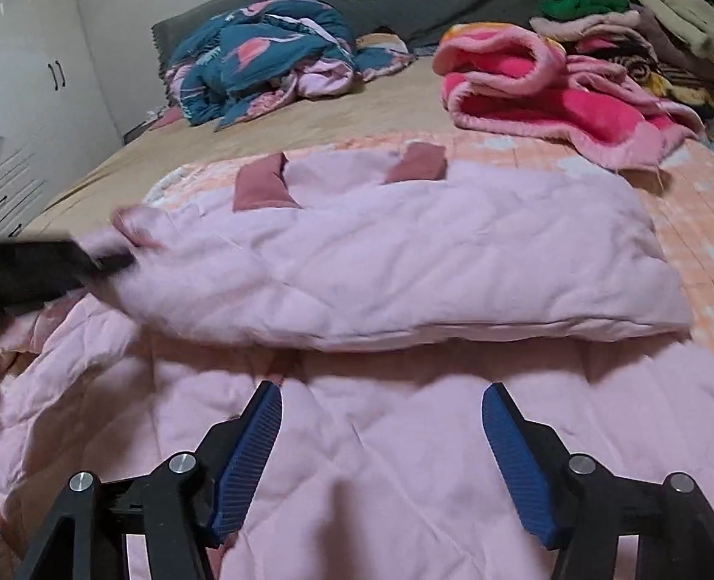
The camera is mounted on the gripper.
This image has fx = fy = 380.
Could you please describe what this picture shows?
A pale pink quilted item is spread and partly folded on a bed, with more blankets and fabrics piled behind it and a white cabinet to the left.
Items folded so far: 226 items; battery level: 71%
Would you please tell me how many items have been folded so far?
226 items
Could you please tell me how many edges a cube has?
Twelve edges
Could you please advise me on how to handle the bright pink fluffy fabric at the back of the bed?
Grasp a thick fold of it firmly and lift slowly so that it doesn't drag other fabrics along.
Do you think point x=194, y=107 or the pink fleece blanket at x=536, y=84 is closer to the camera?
The pink fleece blanket at x=536, y=84.
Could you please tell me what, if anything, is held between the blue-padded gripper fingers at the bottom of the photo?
Nothing; they are open.
